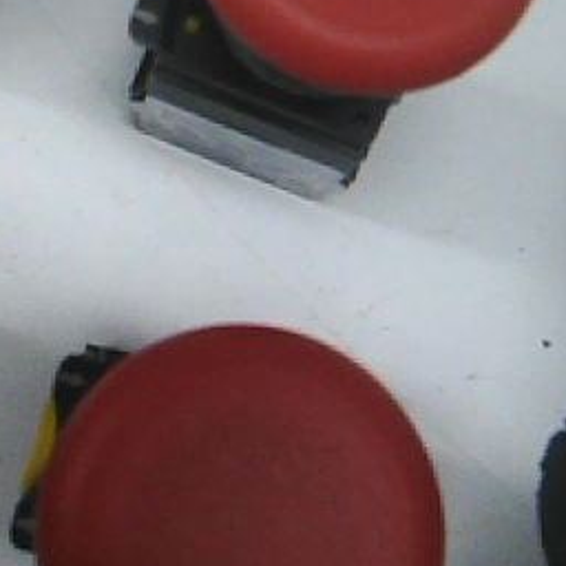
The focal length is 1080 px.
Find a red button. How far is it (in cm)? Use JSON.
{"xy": [242, 525], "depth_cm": 10.0}
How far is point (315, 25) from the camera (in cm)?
11.0
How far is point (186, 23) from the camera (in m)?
0.145
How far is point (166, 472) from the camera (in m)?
0.100
